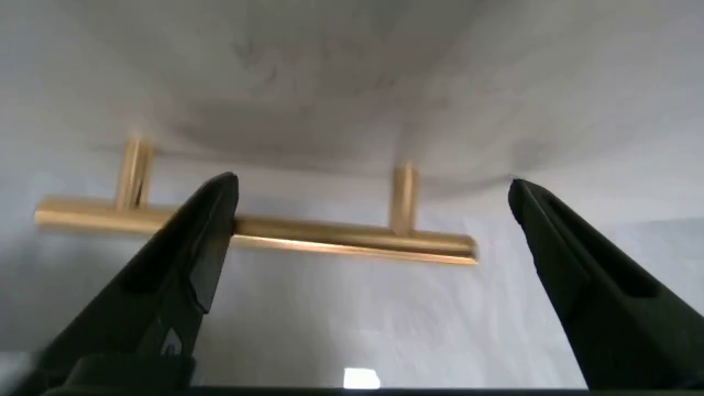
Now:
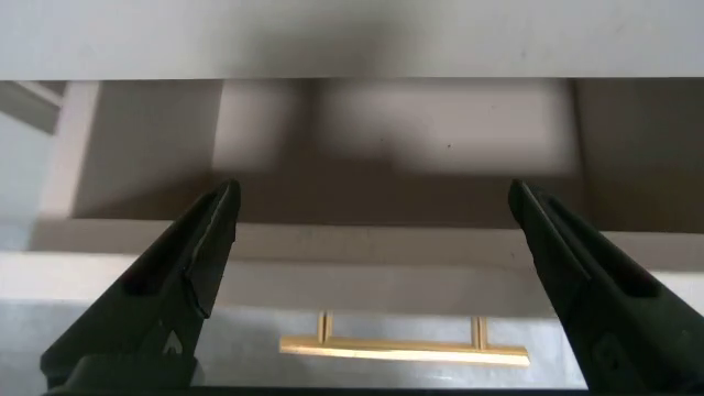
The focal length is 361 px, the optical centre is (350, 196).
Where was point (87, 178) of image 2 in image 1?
out of view
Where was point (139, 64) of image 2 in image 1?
out of view
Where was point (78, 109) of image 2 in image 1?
out of view
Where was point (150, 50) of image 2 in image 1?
out of view
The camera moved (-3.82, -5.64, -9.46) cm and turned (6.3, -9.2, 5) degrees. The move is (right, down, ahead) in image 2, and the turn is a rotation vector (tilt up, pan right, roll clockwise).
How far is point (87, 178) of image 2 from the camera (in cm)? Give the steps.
Same point in image 1: out of view, so can't triangulate
Estimated depth ≈ 19.3 cm
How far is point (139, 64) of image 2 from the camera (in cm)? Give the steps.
Same point in image 1: out of view, so can't triangulate
Estimated depth ≈ 15.1 cm
